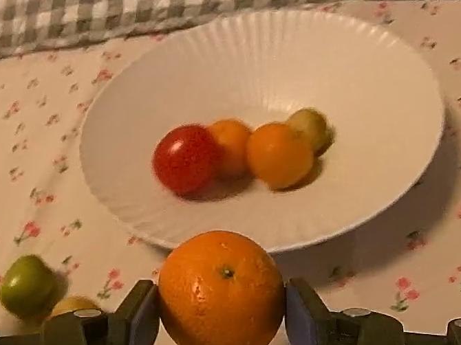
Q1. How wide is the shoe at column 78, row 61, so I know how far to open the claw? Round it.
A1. shoe not found

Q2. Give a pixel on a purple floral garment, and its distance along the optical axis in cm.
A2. not found

